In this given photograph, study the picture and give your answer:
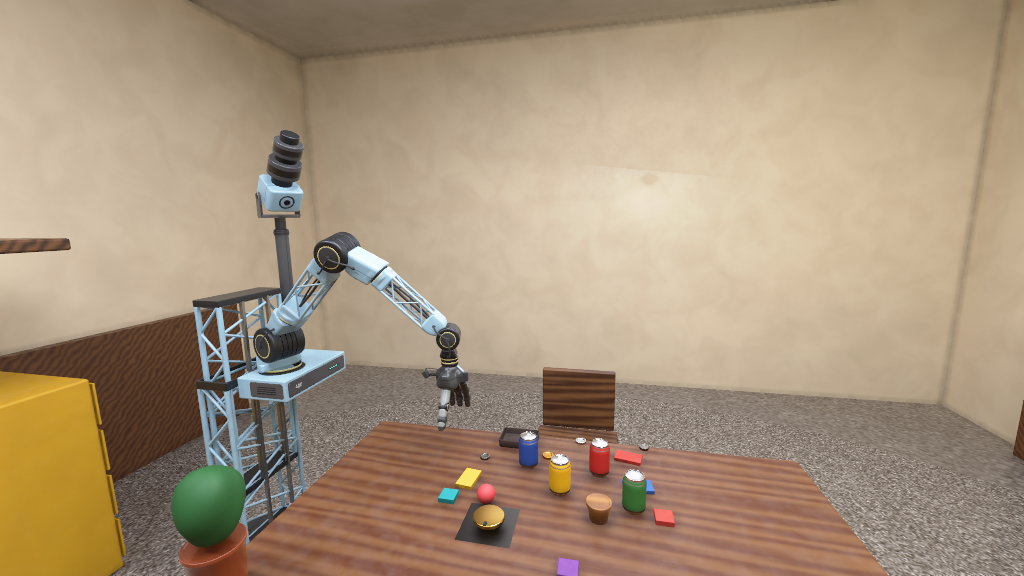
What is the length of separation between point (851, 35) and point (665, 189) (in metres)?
1.775

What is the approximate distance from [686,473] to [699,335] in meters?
2.790

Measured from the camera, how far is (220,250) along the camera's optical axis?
135.79 inches

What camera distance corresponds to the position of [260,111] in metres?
3.818

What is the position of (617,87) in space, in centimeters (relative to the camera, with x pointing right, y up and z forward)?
(94.5, 179.6, 370.1)

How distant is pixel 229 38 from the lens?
348.8cm

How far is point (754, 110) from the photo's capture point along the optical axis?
3.505 m

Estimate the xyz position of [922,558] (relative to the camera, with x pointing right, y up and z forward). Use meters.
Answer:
(1.961, -1.292, 1.974)

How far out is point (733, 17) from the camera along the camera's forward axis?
11.252 feet

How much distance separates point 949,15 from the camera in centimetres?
313.4

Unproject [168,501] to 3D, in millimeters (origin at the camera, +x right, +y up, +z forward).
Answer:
(-2037, -1266, 2450)

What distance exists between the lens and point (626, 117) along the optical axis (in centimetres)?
372.5

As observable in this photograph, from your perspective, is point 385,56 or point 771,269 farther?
point 385,56

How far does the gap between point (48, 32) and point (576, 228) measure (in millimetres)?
3751

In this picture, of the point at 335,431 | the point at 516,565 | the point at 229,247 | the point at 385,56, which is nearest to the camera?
the point at 516,565

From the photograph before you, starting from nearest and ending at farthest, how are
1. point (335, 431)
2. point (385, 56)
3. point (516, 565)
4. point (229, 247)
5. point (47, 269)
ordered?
point (516, 565)
point (47, 269)
point (335, 431)
point (229, 247)
point (385, 56)

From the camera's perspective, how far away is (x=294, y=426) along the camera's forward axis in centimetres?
181.6

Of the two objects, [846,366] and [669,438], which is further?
[846,366]

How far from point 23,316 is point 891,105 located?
19.807 ft

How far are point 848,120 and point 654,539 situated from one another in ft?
12.694

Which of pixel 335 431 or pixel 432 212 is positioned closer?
pixel 335 431

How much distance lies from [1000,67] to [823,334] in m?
2.322

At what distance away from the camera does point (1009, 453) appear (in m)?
2.828
